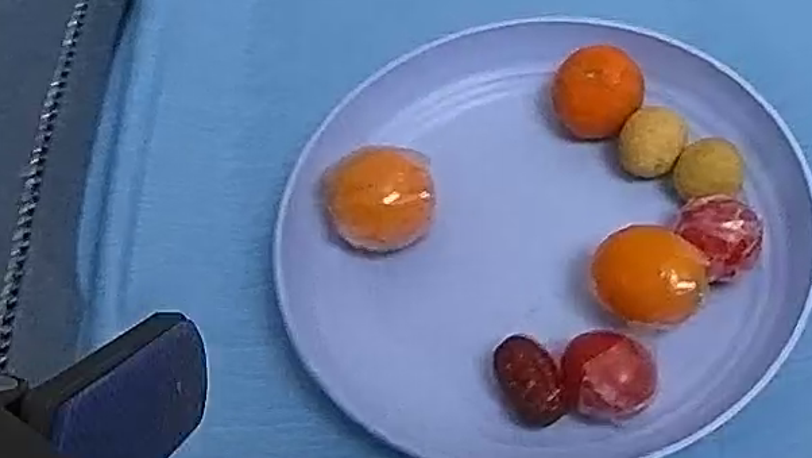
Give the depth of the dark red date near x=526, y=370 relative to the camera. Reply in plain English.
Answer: The picture puts the dark red date near x=526, y=370 at a depth of 32.6 cm.
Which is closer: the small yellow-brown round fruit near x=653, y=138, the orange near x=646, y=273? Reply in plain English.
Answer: Of the small yellow-brown round fruit near x=653, y=138 and the orange near x=646, y=273, the lower depth value goes to the orange.
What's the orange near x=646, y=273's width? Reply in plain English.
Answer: Width-wise, the orange near x=646, y=273 comes in at 4.0 cm.
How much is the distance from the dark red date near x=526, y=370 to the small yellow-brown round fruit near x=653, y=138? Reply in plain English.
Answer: Going straight from the dark red date near x=526, y=370 to the small yellow-brown round fruit near x=653, y=138 covers 10.7 cm.
